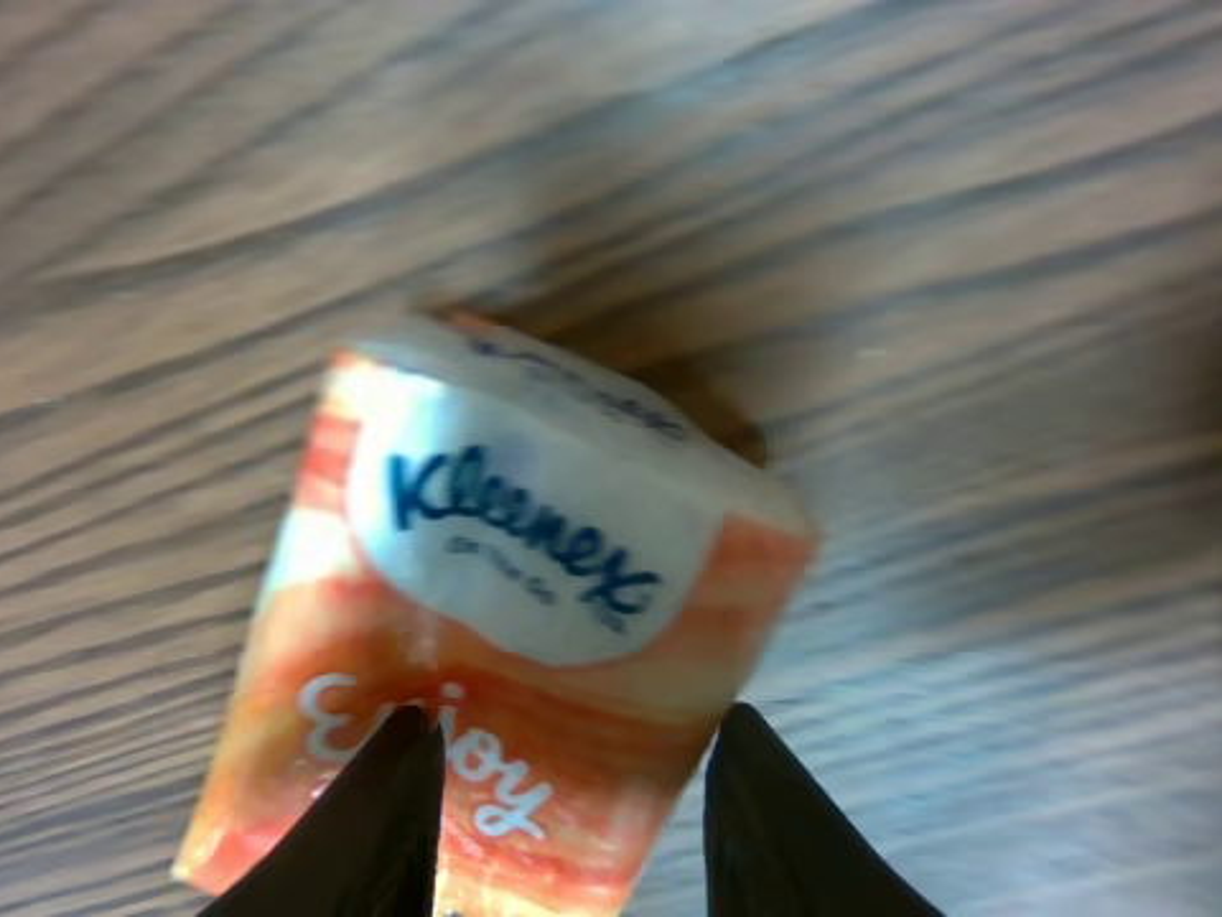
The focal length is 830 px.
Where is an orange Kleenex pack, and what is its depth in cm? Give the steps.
Position in the image: (540, 561)
Endpoints: (267, 581), (716, 721)
Apparent span = √((716 - 267)² + (721 - 581)²) = 470 px
Actual span ≈ 5.1 cm
Distance = focal length · actual span / apparent span = 830 · 5.1 / 470 = 9.0 cm
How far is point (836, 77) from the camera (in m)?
0.091
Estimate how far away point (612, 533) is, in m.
0.081
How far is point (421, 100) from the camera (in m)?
0.096
